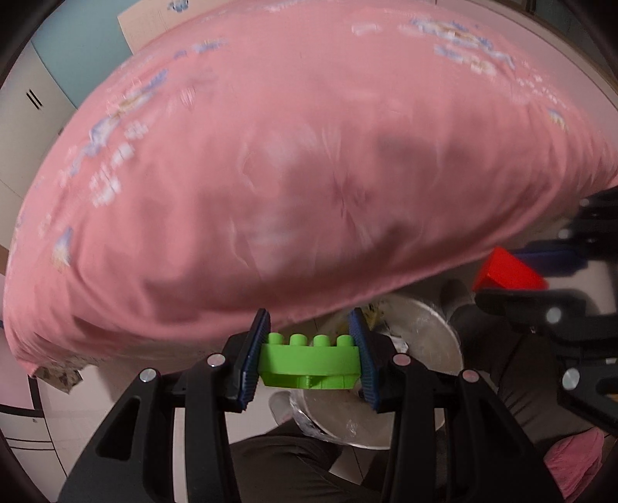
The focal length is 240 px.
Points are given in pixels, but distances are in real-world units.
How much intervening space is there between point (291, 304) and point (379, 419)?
0.33m

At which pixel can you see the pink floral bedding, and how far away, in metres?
(309, 154), 0.135 metres

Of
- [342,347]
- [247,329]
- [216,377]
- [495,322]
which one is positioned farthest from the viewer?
[495,322]

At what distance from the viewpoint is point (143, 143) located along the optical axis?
0.16 metres

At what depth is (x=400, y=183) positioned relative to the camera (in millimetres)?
144

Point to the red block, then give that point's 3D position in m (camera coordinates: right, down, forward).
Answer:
(510,271), at (0.093, 0.007, 0.082)

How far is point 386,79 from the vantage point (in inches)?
5.54

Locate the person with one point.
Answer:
(286, 464)

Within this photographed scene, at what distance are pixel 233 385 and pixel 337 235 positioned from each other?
0.376 ft

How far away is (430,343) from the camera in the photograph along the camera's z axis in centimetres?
36.4

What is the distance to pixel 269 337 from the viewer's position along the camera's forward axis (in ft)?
0.33

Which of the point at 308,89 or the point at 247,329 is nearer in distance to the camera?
the point at 308,89

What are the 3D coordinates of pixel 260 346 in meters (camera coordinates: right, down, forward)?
(-0.021, 0.037, 0.092)

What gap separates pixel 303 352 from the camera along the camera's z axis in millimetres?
90

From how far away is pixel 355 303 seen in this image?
233 millimetres

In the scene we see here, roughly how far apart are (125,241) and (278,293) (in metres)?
0.13

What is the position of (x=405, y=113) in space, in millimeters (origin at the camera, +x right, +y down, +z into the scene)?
(65, -99, 131)

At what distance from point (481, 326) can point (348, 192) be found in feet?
1.33

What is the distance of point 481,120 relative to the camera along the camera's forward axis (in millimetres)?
130

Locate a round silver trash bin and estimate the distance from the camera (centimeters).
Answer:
[421, 329], 36.4 centimeters

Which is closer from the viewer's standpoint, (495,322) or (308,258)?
(308,258)
